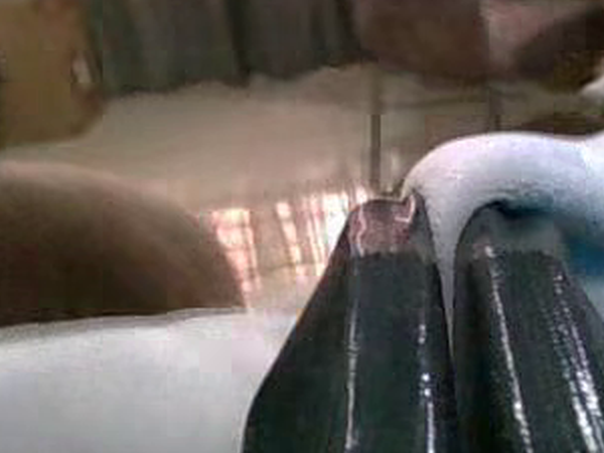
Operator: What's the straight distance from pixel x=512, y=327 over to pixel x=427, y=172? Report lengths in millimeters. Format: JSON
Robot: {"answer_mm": 26}
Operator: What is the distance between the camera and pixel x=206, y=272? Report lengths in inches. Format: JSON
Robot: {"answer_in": 33.8}
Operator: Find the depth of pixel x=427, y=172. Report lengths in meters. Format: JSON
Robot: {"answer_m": 0.091}
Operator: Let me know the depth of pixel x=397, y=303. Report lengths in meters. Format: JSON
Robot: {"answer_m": 0.072}
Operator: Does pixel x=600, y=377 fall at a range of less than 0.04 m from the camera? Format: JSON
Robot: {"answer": false}
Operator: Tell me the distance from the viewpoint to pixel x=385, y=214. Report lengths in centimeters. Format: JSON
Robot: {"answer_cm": 8.4}
